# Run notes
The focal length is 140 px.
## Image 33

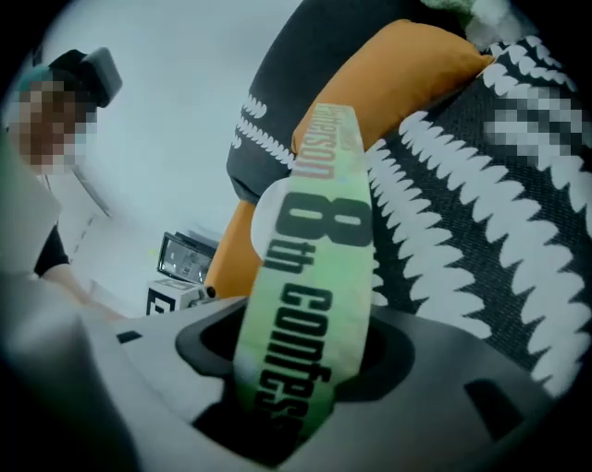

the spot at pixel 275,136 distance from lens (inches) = 12.7
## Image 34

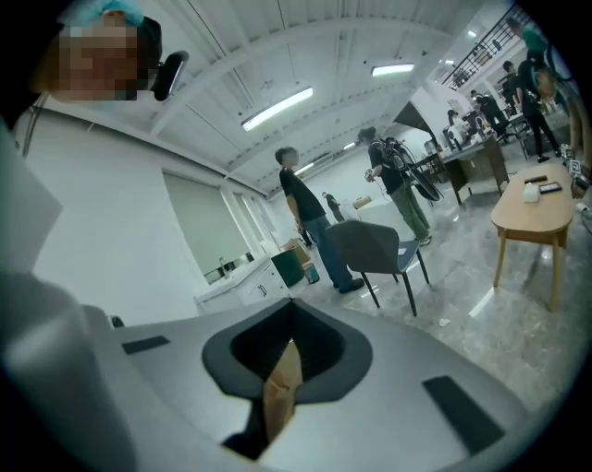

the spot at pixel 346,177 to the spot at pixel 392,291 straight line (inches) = 186.3
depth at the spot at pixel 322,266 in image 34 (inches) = 106.2
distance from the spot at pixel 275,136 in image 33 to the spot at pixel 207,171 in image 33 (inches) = 17.4
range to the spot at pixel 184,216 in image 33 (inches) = 38.9
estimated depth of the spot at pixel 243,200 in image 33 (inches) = 19.8
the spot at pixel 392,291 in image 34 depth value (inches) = 41.4
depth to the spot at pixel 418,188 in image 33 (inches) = 4.0
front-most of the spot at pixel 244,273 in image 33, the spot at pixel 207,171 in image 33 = spot at pixel 244,273 in image 33
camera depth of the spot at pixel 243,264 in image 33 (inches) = 16.2
